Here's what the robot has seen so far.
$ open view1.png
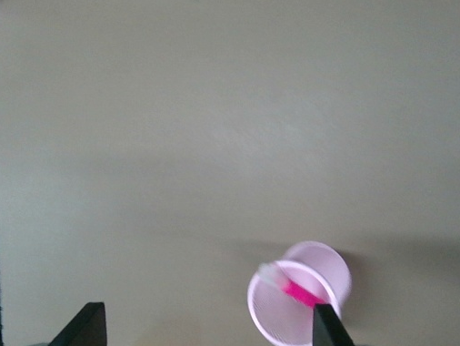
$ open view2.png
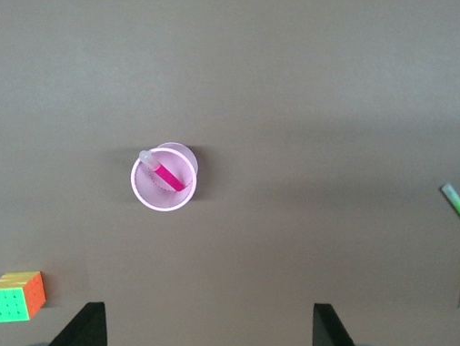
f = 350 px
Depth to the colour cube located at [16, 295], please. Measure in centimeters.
55.8 cm
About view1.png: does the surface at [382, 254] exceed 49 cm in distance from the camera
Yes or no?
no
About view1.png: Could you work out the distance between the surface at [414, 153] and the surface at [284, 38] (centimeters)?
19.7 cm
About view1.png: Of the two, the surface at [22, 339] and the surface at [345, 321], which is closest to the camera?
the surface at [345, 321]
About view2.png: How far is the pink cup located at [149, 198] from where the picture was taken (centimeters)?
52.1 cm
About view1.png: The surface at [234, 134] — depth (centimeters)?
45.6 cm
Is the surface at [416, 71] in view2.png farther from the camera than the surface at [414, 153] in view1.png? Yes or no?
yes
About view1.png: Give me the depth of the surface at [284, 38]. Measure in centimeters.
42.2 cm
